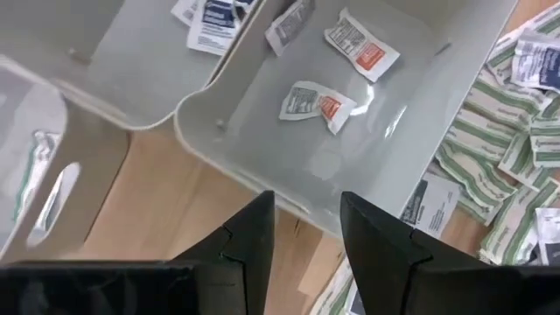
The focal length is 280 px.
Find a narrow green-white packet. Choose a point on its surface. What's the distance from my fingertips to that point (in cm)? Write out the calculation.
Where the fingertips would meet: pixel (308, 209), depth ≈ 11.0 cm
Narrow green-white packet: pixel (488, 188), depth ≈ 22.4 cm
Forward = object depth - fingertip depth = 22.4 - 11.0 = 11.4 cm
Right of the fingertips ≈ 15.5 cm
Down from the fingertips ≈ 0.4 cm
Total distance = √(forward² + right² + down²) = √(11.4² + 15.5² + 0.4²) = 19.2 cm
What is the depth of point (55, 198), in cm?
19.0
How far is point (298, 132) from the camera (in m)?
0.234
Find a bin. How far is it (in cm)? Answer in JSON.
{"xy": [281, 156], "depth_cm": 23.3}
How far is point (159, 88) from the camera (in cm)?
24.3
